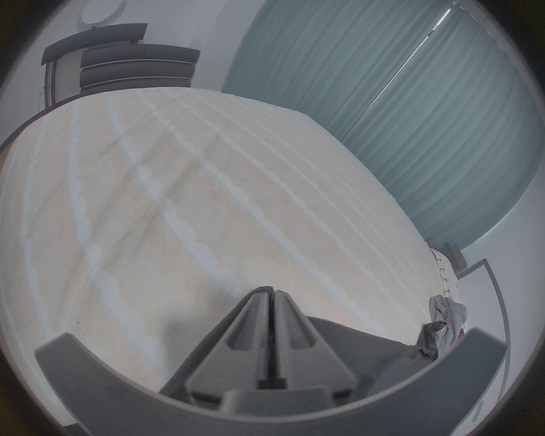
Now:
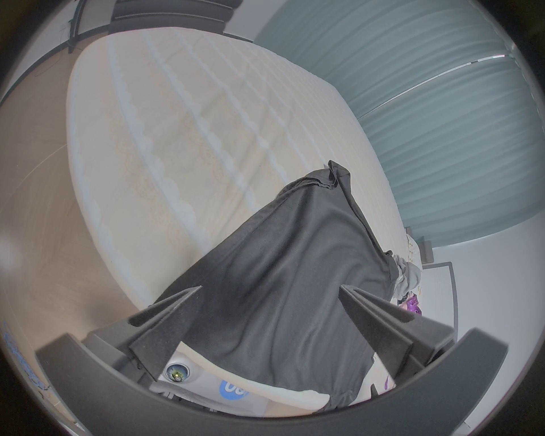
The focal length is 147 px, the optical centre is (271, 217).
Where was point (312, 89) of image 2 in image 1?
[266, 118]
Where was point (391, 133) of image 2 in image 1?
[381, 143]
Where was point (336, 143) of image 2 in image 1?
[308, 182]
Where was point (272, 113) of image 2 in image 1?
[141, 180]
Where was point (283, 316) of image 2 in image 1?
out of view
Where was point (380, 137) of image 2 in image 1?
[370, 152]
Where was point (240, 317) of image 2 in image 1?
out of view
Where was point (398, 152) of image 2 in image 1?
[395, 161]
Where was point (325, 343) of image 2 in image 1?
out of view
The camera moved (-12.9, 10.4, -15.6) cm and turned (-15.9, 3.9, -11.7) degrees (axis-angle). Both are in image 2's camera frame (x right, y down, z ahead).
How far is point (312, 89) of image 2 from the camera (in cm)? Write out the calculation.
Same point in image 1: (266, 118)
Lens distortion: too large to triangulate
Depth: about 46.7 cm
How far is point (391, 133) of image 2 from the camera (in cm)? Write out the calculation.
Same point in image 1: (381, 143)
Lens distortion: too large to triangulate
Depth: about 101.7 cm
